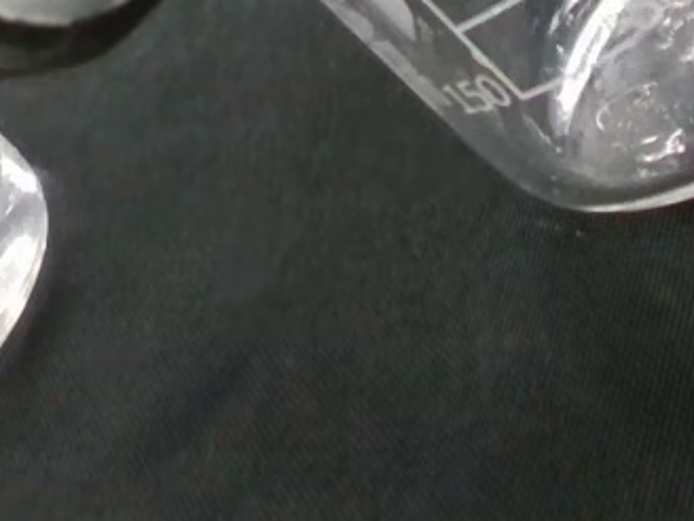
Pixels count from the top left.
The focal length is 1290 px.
Input: Estimate depth: the spot at (x=312, y=191).
A: 100 mm
B: 33 mm
C: 58 mm
D: 175 mm
Output: D
Input: Looking at this photo, is the spot at (x=616, y=490) or the spot at (x=398, y=115) farther from where the picture was taken?
A: the spot at (x=398, y=115)
B: the spot at (x=616, y=490)
Output: A
Input: What distance is there between the spot at (x=635, y=278) and the spot at (x=455, y=464)?
A: 28 mm
B: 14 mm
Output: A
